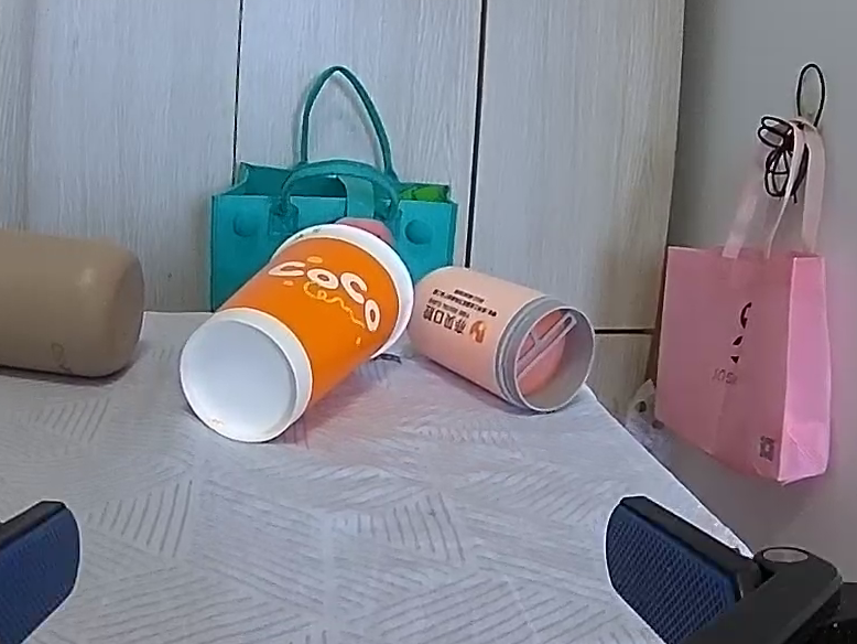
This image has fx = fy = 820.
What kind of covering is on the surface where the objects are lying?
They are on a pale, whitish covering patterned with groups of lines.

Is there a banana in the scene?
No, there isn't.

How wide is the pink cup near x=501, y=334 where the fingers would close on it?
5.9 cm

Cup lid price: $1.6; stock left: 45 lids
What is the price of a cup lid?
A cup lid costs $1.6.

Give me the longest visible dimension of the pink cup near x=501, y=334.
10.7 cm

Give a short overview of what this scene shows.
Several cup-like or cylindrical items lie on their sides on a light patterned table covering, including an orange and white paper-style cup. A teal bag stands behind them in front of light wood-look panels, and a pink bag hangs at the right. Two gripper fingers with dark blue pads show at the bottom edges.

